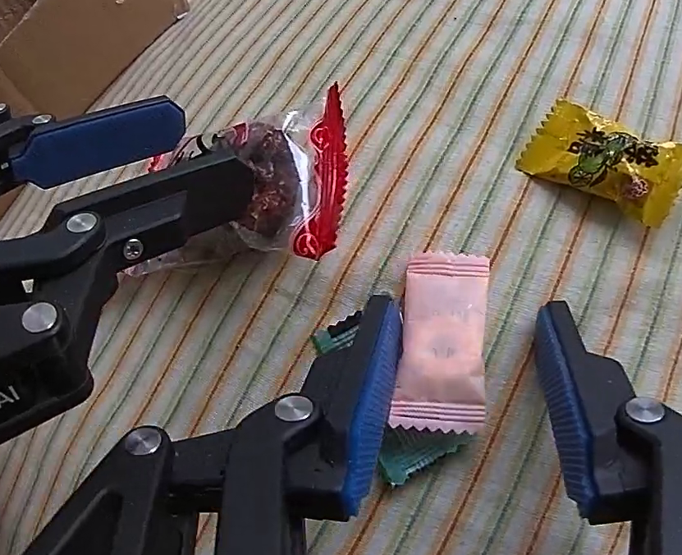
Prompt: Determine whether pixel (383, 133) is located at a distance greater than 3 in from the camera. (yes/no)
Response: Yes.

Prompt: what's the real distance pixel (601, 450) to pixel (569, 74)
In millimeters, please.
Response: 129 mm.

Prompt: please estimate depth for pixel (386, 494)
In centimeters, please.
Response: 11.7 cm.

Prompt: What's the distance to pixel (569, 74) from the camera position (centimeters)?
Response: 14.7 cm.

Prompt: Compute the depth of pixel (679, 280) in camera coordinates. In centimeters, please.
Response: 11.2 cm.

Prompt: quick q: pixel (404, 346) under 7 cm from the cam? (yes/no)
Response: No.

